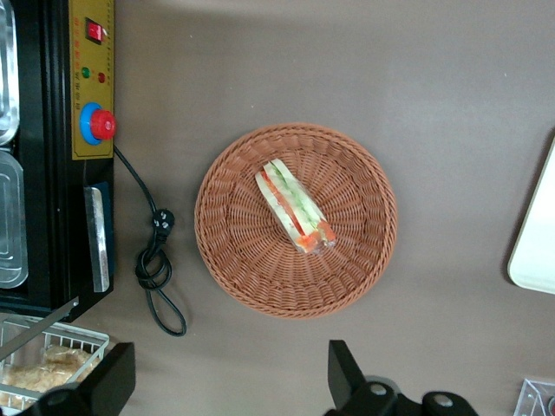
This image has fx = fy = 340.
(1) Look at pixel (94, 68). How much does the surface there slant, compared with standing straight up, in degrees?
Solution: 2°
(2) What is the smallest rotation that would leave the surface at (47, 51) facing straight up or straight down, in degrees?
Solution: 58°
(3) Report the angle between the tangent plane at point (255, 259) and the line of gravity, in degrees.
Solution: 89°
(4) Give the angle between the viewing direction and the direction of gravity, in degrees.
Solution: 11°
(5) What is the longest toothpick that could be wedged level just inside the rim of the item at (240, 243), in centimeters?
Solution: 27 centimetres
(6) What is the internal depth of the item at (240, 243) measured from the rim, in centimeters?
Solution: 4 centimetres
